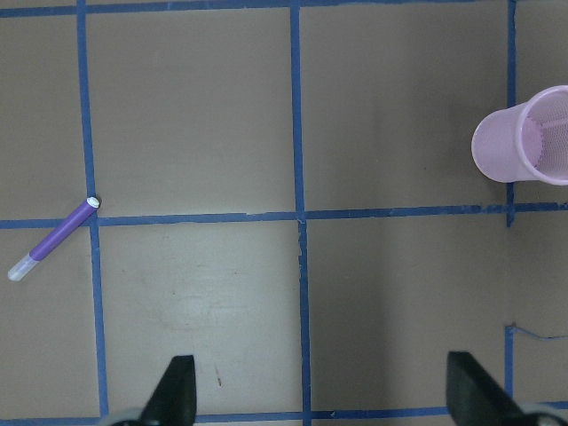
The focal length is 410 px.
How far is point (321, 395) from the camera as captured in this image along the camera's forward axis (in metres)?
0.49

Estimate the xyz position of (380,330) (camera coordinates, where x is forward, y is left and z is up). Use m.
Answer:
(0.484, -0.110, -0.136)

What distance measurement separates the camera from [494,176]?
45.4cm

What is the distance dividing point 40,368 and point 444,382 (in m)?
0.48

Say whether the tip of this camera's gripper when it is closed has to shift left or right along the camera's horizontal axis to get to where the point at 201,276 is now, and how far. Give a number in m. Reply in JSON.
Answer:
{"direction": "left", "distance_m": 0.112}

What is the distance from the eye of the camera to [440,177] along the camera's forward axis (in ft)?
1.55

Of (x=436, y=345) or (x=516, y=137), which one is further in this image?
(x=436, y=345)

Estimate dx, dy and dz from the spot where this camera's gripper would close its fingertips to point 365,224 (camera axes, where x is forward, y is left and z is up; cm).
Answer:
(31.6, -7.9, 4.7)

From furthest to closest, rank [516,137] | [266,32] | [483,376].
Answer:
[266,32] > [516,137] > [483,376]

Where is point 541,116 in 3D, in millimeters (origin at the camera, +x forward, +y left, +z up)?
(444, -276, 106)

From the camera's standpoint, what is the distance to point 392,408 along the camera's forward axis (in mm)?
490

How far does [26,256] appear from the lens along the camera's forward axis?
0.47 meters

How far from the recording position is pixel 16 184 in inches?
18.60

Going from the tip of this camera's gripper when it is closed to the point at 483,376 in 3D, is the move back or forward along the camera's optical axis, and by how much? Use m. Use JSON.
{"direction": "back", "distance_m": 0.035}

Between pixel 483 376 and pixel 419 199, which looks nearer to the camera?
pixel 483 376

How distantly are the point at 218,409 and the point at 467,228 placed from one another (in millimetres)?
362

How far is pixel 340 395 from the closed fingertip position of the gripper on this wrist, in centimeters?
36.8

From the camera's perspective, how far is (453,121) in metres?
0.47

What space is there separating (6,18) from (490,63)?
54.8 cm

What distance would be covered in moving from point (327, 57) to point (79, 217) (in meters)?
0.33

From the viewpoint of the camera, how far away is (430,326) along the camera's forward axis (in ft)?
1.59

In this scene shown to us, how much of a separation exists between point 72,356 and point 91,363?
2.4 centimetres

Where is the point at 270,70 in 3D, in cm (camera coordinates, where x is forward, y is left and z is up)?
(46.5, 1.8, 16.3)

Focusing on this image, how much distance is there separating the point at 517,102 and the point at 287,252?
0.31m

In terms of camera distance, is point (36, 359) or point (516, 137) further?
point (36, 359)

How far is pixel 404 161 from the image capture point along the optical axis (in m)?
0.47

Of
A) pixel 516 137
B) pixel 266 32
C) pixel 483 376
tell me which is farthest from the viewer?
pixel 266 32
